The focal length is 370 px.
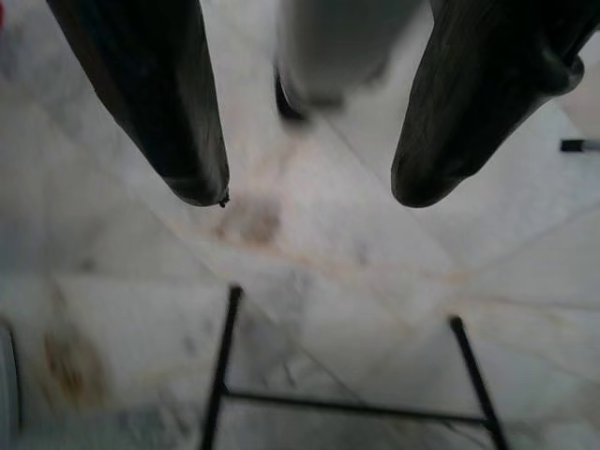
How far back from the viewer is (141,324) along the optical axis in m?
0.648

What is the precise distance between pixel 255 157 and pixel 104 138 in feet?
0.790

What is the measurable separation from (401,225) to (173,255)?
15.45 inches

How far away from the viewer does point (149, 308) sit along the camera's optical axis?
64.2 centimetres

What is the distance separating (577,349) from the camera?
77.0cm

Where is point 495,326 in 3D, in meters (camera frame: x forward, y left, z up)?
(0.707, -0.370, -0.185)

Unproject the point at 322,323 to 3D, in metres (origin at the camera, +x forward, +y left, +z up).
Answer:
(0.670, -0.041, -0.169)

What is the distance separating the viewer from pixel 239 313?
652mm

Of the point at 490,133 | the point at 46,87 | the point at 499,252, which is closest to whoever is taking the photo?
the point at 490,133

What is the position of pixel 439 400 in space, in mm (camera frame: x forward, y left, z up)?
(727, -270, -334)

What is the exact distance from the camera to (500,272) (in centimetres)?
68.2

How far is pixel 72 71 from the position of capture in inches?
22.80

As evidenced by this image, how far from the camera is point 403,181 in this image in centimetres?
9.2

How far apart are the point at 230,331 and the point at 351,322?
0.730ft

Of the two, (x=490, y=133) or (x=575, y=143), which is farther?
(x=575, y=143)

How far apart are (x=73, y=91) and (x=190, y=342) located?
449 mm

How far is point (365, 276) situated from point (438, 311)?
0.155 m

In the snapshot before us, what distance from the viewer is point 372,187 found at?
0.641 metres

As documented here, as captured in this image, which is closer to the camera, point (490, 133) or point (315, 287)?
point (490, 133)

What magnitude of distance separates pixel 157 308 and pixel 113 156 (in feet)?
0.863

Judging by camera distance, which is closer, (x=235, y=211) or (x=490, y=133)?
(x=490, y=133)

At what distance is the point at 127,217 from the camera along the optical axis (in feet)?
2.023

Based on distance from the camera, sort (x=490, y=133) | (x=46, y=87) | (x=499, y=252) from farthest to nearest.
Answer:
(x=499, y=252)
(x=46, y=87)
(x=490, y=133)
